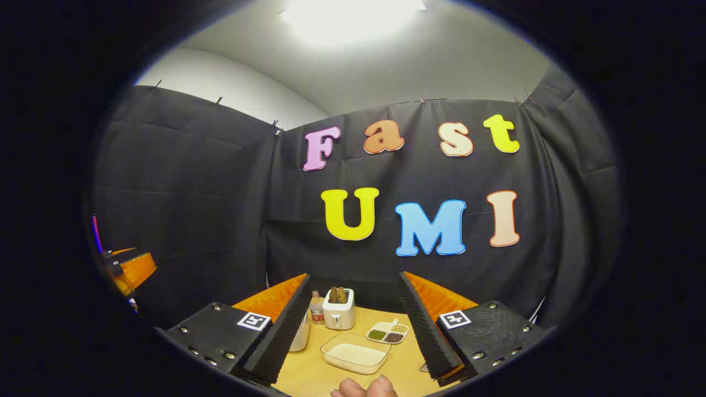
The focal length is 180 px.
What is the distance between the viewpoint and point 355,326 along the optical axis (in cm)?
62.8

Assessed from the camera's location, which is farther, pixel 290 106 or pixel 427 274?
pixel 290 106

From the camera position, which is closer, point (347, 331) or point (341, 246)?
point (347, 331)

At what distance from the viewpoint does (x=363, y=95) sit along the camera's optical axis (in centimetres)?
214.2

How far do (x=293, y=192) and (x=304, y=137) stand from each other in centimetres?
45.8

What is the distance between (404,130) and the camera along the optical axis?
92.1cm

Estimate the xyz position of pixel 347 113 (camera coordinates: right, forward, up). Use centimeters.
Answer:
(-3.9, 107.1, 69.2)

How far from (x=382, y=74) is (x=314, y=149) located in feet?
5.61

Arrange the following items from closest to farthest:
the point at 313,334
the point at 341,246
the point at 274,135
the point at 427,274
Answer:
the point at 313,334 → the point at 427,274 → the point at 341,246 → the point at 274,135

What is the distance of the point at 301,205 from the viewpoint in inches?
41.56

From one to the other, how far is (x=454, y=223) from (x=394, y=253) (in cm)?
34.9

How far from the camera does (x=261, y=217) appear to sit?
1.10 metres

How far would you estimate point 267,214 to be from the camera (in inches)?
44.27

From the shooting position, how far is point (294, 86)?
190.1 centimetres

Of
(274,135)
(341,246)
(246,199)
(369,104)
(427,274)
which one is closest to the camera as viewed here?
(427,274)

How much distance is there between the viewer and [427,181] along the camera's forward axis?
0.84 meters

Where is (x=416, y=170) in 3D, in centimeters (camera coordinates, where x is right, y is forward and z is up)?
(33.1, 86.6, 19.4)

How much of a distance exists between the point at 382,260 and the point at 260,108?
2200mm

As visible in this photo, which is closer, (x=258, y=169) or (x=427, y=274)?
(x=427, y=274)

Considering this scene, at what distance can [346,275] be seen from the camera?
916 millimetres

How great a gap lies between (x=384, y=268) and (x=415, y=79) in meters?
2.49

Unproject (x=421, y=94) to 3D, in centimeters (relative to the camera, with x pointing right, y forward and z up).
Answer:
(98.9, 196.4, 178.9)

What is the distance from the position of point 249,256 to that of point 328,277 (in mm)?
566
